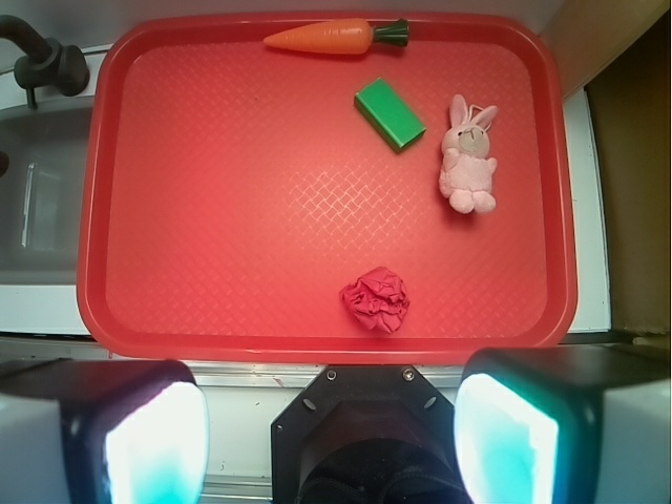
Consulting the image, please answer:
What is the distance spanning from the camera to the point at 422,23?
0.31 m

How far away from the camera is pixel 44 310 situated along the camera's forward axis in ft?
1.07

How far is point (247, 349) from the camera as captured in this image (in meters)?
0.29

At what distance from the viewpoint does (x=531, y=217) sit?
1.012ft

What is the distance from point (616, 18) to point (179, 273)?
0.41 m

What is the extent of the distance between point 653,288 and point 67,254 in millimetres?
531

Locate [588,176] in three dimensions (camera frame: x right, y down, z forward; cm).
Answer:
(25.5, -7.6, 31.0)

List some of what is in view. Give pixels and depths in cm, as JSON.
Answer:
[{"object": "bunny", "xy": [468, 167], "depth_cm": 28.9}, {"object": "green block", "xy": [390, 113], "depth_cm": 31.0}]

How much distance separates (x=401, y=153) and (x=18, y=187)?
396 millimetres

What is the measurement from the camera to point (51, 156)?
342mm

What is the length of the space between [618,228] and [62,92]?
1.849 feet

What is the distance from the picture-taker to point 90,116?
341mm

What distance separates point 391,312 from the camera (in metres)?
0.29

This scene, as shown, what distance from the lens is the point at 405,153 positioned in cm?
31.8

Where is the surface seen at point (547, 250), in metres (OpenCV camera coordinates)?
(0.206, -0.006, 0.304)
